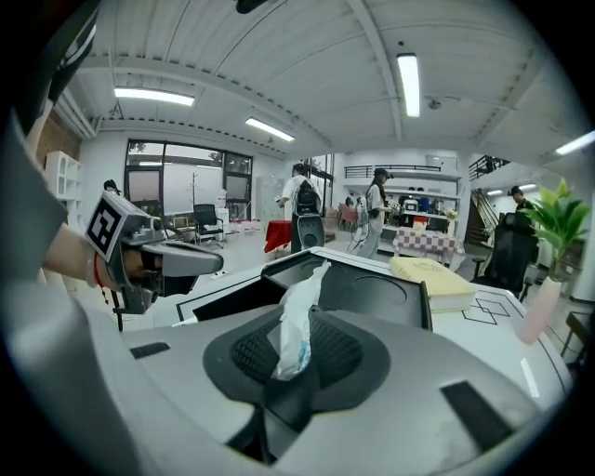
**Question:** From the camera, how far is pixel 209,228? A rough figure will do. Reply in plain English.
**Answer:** 9 feet from the camera.

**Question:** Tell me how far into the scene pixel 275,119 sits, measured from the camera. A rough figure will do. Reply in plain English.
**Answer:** It's about 8 feet away.

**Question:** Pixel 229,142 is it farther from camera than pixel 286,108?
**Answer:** yes

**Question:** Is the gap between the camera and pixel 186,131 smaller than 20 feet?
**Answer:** yes

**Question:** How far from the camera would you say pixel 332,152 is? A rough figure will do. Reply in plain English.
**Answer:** The depth is 13 feet.

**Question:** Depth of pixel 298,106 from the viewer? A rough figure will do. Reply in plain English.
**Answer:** Maybe 7 feet.

